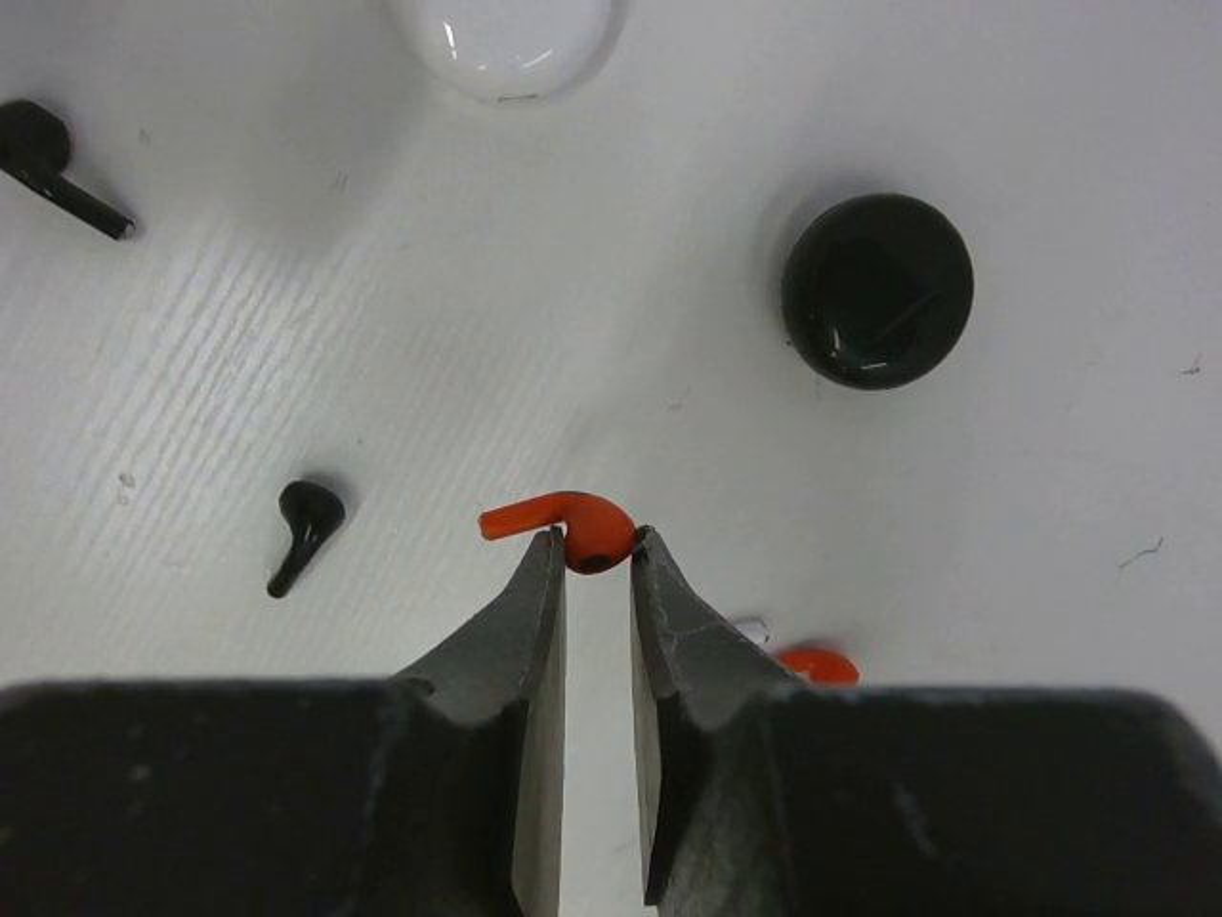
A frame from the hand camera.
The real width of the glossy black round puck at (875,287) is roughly 4.8 cm.
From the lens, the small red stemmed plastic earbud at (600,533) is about 14.2 cm away.
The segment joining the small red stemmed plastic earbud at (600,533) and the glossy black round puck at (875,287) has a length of 9.6 cm.
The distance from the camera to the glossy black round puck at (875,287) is 18.1 cm.
